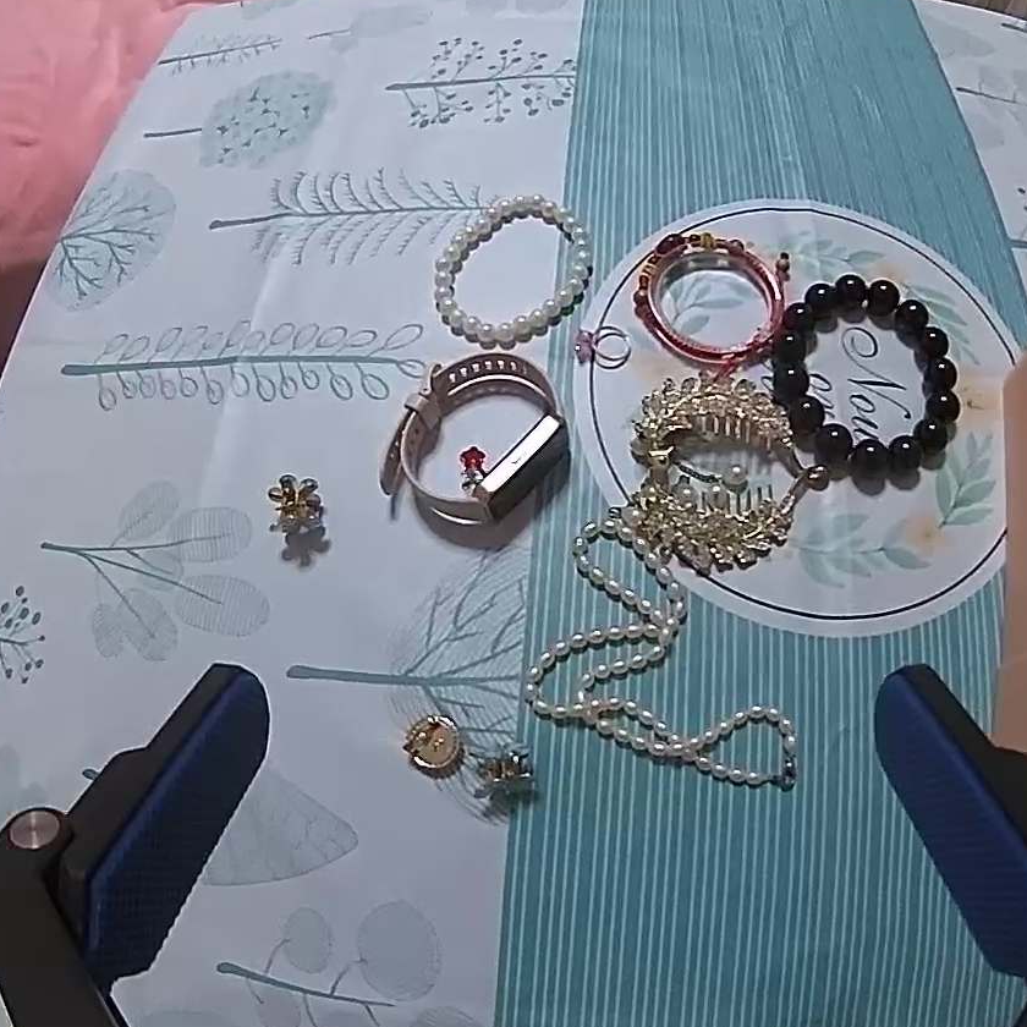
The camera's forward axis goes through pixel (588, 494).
Q: What is the position of the watch expressed in the camera frame? Axes: x right, y down, z forward. Answer in centimeters.
A: (-2.6, 1.4, 26.4)
